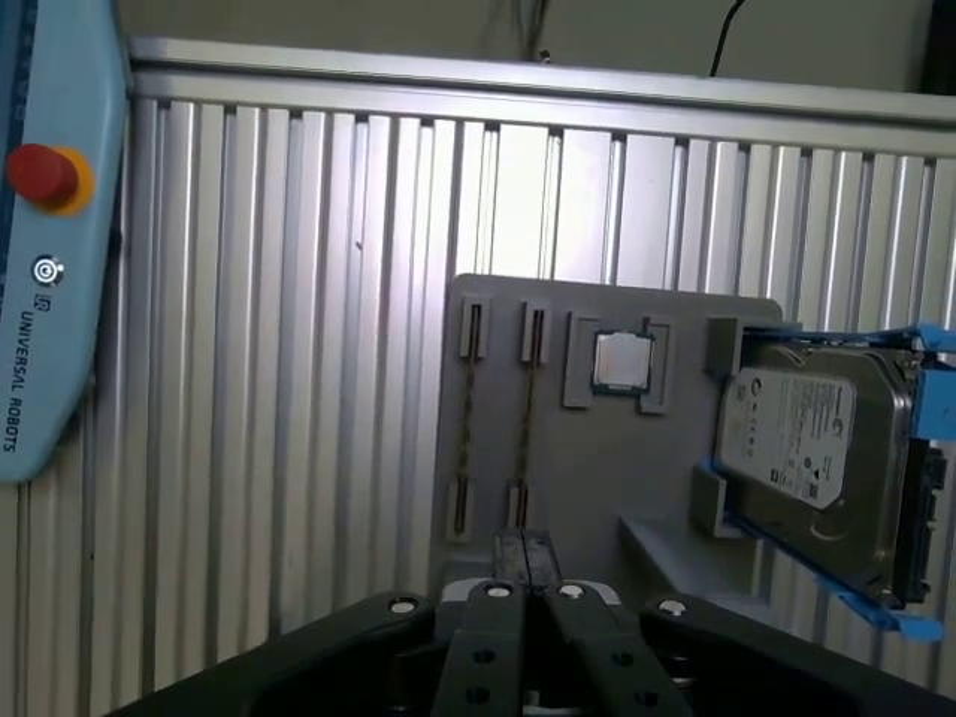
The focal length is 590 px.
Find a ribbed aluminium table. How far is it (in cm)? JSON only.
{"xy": [299, 374], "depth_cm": 36.6}
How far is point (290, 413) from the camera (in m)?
0.367
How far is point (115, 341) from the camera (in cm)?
36.2
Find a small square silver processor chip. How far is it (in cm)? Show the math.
Position in the image: (620, 362)
Opposite edges: (619, 389), (625, 331)
Apparent size = √((625 - 619)² + (389 - 331)²) = 58 px
True size ≈ 3.5 cm
Depth = focal length · true size / apparent size = 590 · 3.5 / 58 = 35.6 cm
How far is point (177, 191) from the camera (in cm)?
35.8
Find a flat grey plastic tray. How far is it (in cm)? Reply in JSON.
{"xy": [598, 486], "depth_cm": 36.8}
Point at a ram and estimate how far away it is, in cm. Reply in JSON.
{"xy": [526, 420], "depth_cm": 36.1}
